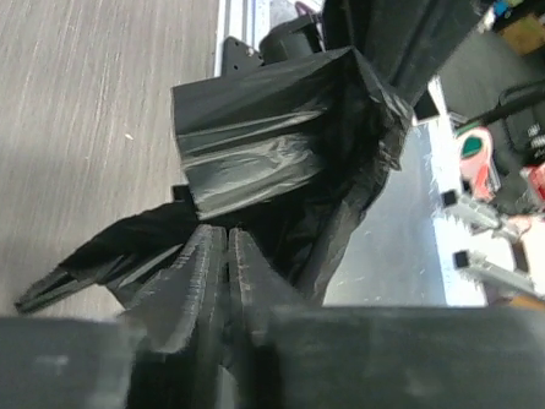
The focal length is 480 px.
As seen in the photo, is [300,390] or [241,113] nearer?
[300,390]

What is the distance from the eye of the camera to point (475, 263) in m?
0.834

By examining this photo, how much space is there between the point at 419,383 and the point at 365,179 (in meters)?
0.148

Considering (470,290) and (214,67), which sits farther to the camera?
(470,290)

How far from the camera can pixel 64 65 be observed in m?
0.439

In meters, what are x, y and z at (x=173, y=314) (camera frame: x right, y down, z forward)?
(-0.016, 0.018, 0.080)

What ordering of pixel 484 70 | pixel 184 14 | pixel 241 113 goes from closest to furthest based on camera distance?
pixel 241 113
pixel 184 14
pixel 484 70

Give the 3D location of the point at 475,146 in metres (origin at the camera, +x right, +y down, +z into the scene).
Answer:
(0.530, -0.154, 1.291)

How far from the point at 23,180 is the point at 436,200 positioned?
69.8cm

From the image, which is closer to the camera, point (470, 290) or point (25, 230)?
point (25, 230)

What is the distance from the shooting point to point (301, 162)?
0.171m

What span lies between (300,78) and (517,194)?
13.055 ft

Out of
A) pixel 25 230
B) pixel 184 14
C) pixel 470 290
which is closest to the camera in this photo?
pixel 25 230

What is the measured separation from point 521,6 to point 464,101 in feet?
6.508

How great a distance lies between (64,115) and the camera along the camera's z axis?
42.3 centimetres

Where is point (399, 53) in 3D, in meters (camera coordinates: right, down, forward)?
(0.044, -0.053, 0.168)

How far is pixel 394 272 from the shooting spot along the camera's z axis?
70.8 cm

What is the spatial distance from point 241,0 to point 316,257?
0.580m

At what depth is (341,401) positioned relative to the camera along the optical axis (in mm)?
32

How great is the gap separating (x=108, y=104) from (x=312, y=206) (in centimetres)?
34.2

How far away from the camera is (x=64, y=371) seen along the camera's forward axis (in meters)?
0.031

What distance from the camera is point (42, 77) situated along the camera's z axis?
0.418 m

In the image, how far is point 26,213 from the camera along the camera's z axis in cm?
37.4
